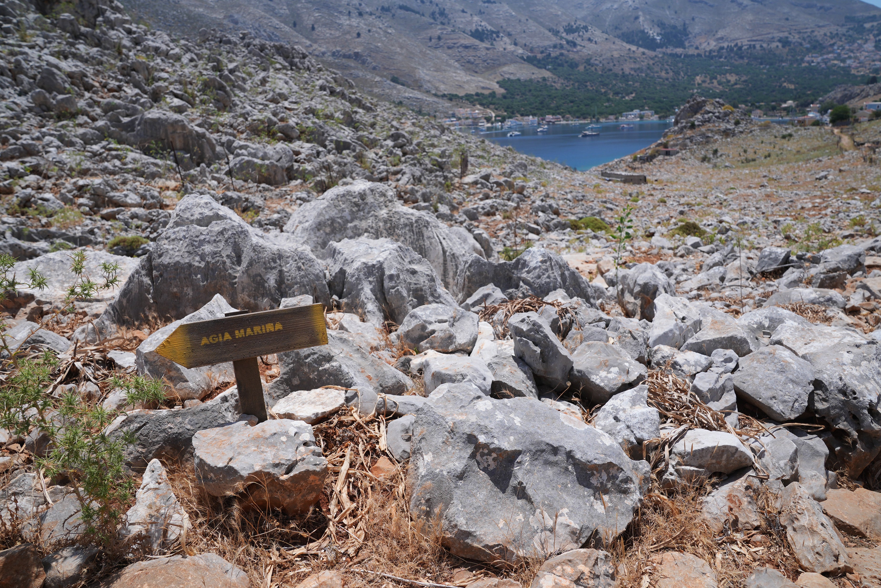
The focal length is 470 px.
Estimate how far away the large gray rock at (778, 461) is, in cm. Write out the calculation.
Edge pixels: (777, 437), (777, 492)
Actual size ≈ 37.7 cm
Apparent size = 492 − 437 = 55 px
Depth = focal length × actual size / apparent size = 470 × 37.7 / 55 = 322.2 cm
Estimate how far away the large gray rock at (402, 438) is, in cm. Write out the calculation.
Edge pixels: (407, 414), (400, 462)
Actual size ≈ 32.5 cm
Apparent size = √((407 − 400)² + (462 − 414)²) = 49 px
Depth = focal length × actual size / apparent size = 470 × 32.5 / 49 = 311.7 cm
